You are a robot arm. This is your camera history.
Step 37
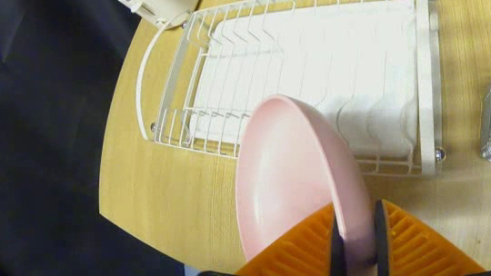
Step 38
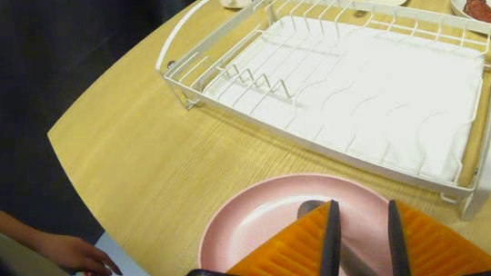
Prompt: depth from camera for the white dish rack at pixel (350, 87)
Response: 33.7 centimeters.

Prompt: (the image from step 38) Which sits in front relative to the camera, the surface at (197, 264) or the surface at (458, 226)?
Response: The surface at (458, 226).

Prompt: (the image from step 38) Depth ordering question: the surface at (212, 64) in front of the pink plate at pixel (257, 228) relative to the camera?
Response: No.

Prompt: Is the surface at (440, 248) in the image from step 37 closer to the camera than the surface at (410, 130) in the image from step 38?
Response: Yes.

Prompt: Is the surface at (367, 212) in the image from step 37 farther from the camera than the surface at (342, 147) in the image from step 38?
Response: No.

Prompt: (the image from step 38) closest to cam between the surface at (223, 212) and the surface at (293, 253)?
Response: The surface at (293, 253).

